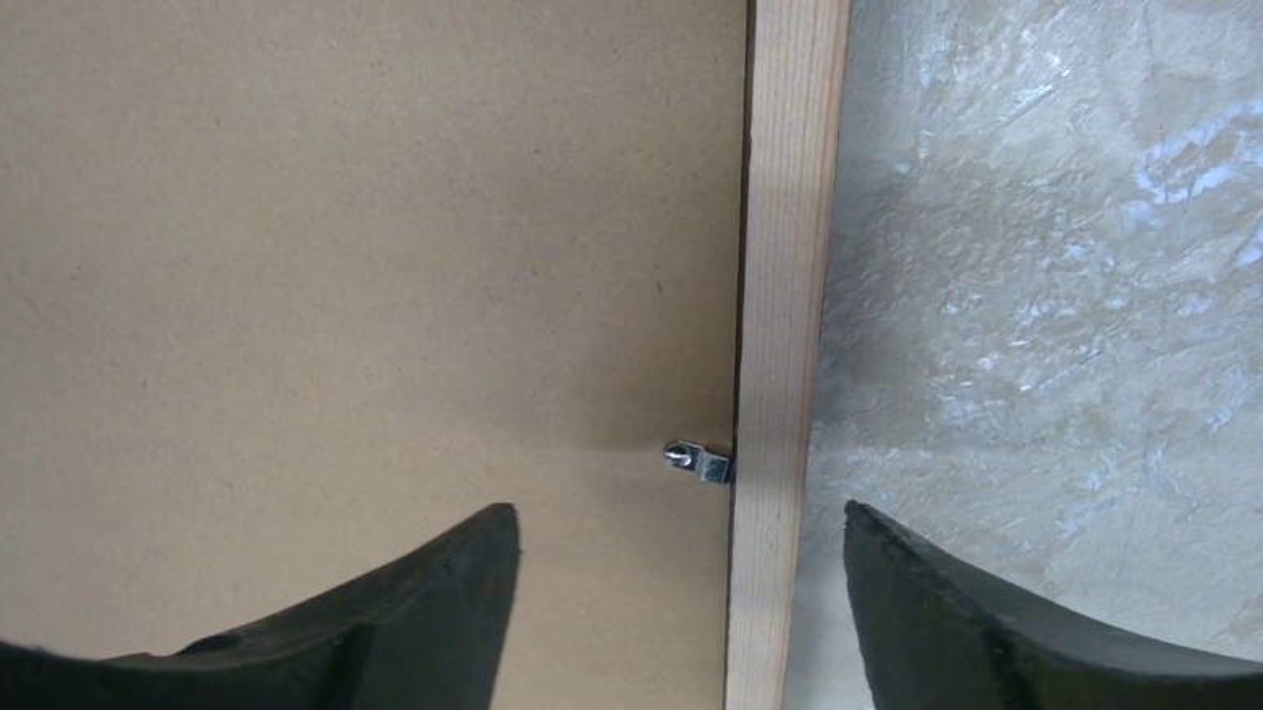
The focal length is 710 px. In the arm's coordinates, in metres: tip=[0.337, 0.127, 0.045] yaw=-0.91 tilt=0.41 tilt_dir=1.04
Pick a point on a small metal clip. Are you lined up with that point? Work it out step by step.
Small metal clip: pixel (688, 456)
Going straight down, the gripper lands at: (696, 464)
Error right in the image ~ -0.003 m
Error up in the image ~ 0.001 m
Image right, in the arm's axes = (cos(yaw), sin(yaw)) = (cos(-0.91), sin(-0.91)) = (0.614, -0.790)
Image up, in the arm's axes = (-sin(yaw), cos(yaw)) = (0.790, 0.614)
Move = error right * image right + error up * image up = -0.003 * (0.614, -0.790) + 0.001 * (0.790, 0.614) = (-0.001, 0.003) m
New position = tip + move = (0.337, 0.127) + (-0.001, 0.003) = (0.336, 0.130) m
Distance to move = sqrt((-0.001)**2 + 0.003**2) = 0.003 m
Lined up (within 0.02 m)? 0.003 < 0.02, so yes
